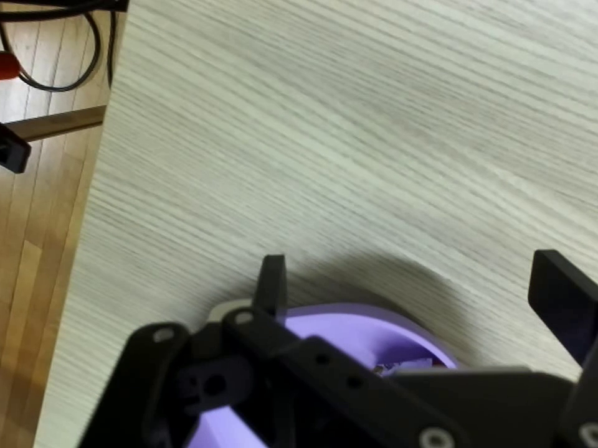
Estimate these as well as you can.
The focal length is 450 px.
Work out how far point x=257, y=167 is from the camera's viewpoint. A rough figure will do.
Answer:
22 cm.
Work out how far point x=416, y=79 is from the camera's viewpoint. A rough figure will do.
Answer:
19 cm.
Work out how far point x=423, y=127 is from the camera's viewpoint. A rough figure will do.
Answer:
19 cm.
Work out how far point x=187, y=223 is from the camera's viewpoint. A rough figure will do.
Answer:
25 cm.
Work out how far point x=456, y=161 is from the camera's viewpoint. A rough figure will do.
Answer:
19 cm.
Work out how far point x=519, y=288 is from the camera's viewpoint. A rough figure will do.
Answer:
21 cm.
